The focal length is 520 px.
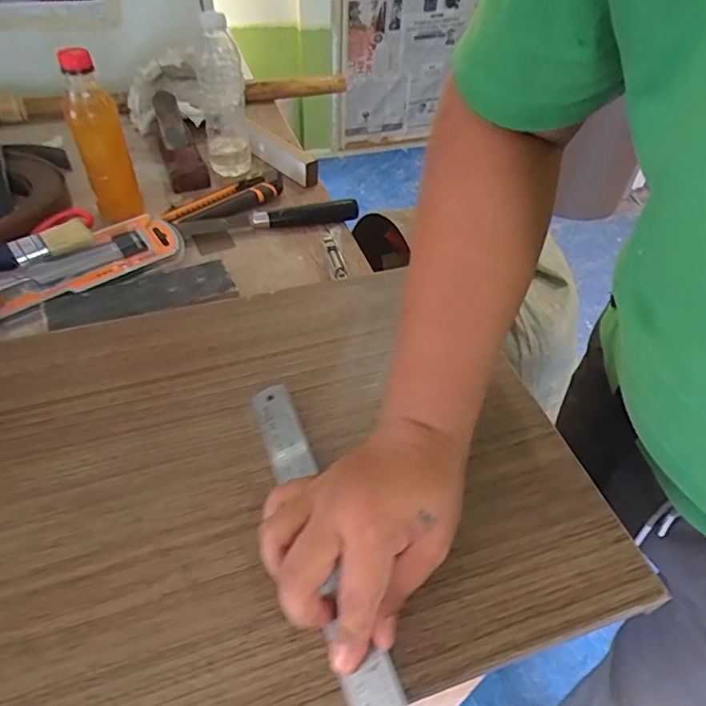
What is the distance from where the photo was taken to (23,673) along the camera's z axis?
0.283 m

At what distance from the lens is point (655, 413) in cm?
31.1

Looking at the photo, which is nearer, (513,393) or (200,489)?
(200,489)

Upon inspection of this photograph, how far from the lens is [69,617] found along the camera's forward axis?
30.4cm

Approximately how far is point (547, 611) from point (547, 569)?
0.085 feet

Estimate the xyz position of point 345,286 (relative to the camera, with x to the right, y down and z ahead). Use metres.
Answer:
(-0.007, -0.064, 0.505)

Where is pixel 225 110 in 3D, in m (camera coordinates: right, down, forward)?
(-0.167, -0.316, 0.681)

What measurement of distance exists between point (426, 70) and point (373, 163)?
437 millimetres

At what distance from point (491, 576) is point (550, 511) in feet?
0.216

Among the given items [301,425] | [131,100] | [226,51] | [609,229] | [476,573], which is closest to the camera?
[476,573]

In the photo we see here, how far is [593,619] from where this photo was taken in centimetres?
31.6

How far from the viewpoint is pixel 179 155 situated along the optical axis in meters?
0.684

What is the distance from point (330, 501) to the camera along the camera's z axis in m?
0.296

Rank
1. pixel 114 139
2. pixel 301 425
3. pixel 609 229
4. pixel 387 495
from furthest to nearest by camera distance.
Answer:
pixel 609 229
pixel 114 139
pixel 301 425
pixel 387 495

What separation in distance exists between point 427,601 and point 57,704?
0.685 feet

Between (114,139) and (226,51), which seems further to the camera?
(226,51)

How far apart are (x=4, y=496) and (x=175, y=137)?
551 millimetres

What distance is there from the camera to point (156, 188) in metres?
0.672

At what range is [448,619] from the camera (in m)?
0.312

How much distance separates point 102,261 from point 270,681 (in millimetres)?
423

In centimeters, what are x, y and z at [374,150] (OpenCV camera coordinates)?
(10.0, -95.4, 245.0)

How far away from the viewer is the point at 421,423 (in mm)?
320

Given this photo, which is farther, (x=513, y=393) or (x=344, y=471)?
(x=513, y=393)
